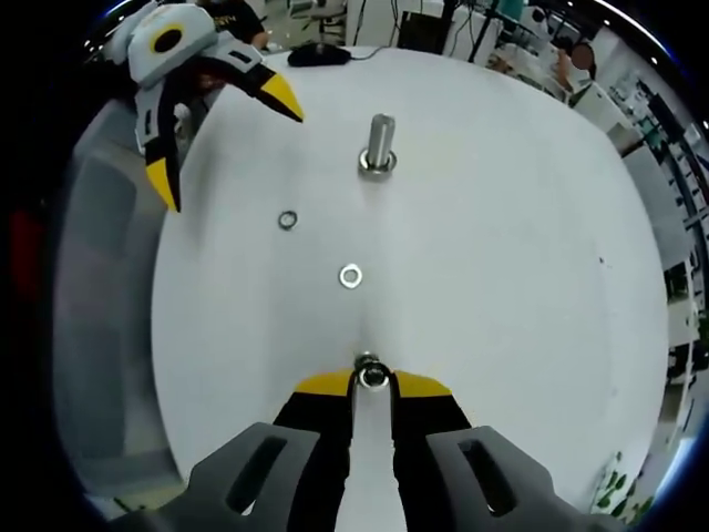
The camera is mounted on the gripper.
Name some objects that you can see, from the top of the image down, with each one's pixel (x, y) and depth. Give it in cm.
1. metal bolt: [378, 160], 19.2 cm
2. silver flat washer: [346, 272], 18.9 cm

